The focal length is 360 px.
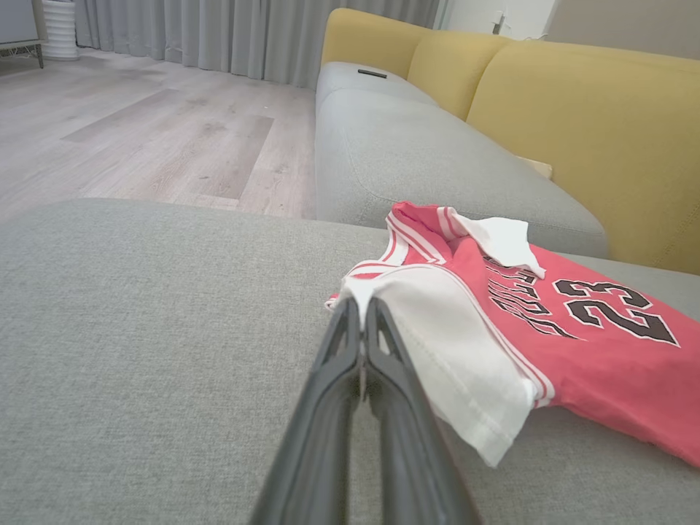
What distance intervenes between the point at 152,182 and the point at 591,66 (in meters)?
1.352

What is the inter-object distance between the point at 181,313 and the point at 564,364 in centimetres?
24.8

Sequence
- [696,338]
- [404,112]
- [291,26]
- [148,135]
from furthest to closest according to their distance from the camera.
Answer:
[291,26] → [148,135] → [404,112] → [696,338]

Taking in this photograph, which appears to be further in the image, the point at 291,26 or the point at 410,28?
the point at 291,26

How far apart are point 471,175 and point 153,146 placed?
132.2 centimetres

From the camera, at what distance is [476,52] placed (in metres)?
1.556

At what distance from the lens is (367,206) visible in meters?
0.619

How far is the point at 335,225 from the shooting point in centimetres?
41.8

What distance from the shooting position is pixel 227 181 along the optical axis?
133.1cm

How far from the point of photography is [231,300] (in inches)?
10.12

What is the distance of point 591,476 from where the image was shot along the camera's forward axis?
18.7cm

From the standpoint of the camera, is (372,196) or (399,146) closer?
(372,196)

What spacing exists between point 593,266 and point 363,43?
2582 mm

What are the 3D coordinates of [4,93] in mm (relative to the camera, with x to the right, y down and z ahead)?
(-1659, -813, 1692)

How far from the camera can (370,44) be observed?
98.84 inches

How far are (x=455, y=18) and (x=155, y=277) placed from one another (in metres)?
3.169

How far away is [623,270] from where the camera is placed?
1.524ft

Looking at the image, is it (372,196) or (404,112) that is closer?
(372,196)

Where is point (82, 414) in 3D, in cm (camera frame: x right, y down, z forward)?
(-13.2, 7.5, 17.1)

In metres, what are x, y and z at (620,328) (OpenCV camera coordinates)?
(0.211, 0.051, 0.265)

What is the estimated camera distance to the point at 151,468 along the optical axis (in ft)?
0.514

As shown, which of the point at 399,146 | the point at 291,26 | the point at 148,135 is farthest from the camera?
the point at 291,26

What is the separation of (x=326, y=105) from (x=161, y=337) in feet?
4.387
